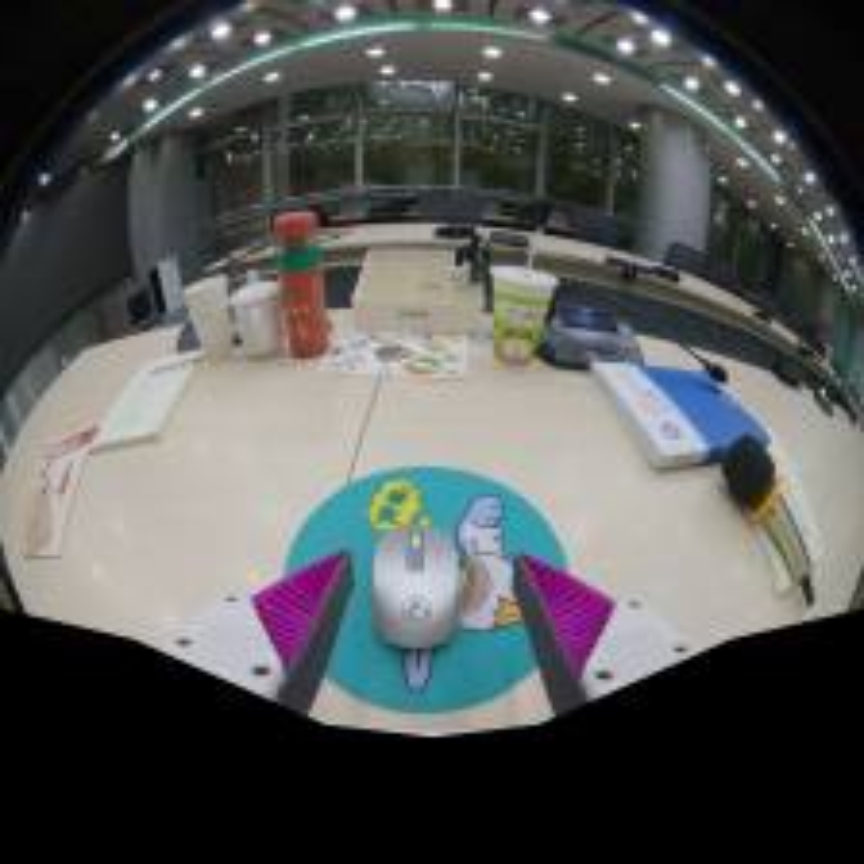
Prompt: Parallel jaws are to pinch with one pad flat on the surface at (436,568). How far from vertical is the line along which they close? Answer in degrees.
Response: around 11 degrees

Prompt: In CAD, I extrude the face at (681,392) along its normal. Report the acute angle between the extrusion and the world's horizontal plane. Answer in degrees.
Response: around 88 degrees

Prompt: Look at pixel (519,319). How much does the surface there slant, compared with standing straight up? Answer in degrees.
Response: around 3 degrees

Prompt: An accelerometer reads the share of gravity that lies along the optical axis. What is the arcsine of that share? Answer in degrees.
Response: around 41 degrees

